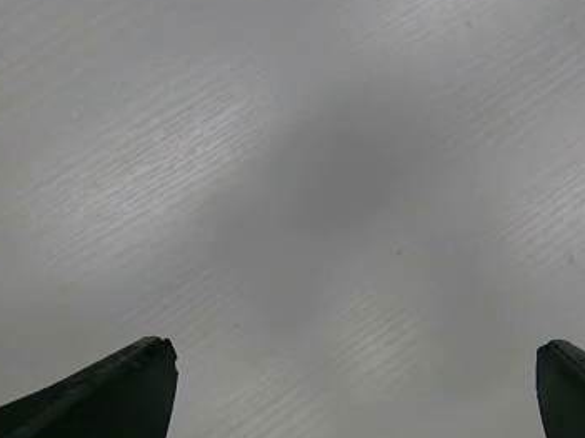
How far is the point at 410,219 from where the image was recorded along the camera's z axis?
0.29 meters

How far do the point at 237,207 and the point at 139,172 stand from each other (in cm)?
4.2

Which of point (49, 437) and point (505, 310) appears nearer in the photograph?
point (49, 437)

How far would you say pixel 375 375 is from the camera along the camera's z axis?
0.29 meters

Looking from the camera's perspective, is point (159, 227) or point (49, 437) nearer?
point (49, 437)

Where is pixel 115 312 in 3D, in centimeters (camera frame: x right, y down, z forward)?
(-7.5, 4.0, 28.9)

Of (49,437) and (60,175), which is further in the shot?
(60,175)

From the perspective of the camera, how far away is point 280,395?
29.4cm

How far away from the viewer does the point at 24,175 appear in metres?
0.28

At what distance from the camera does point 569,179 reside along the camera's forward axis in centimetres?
28.7

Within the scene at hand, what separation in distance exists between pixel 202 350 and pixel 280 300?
4.1 centimetres

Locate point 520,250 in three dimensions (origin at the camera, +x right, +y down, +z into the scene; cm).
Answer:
(10.5, 1.4, 28.9)

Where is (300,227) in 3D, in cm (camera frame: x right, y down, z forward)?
(0.4, 0.4, 28.7)

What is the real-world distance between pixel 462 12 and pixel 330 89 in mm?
65

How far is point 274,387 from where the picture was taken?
29.4 cm

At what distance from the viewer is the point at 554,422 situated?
0.13 meters

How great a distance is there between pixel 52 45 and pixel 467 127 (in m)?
0.17

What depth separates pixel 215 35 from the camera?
0.28 metres

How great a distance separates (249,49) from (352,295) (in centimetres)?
11.3

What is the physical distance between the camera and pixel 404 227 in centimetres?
28.8

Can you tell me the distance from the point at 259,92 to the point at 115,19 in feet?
0.20
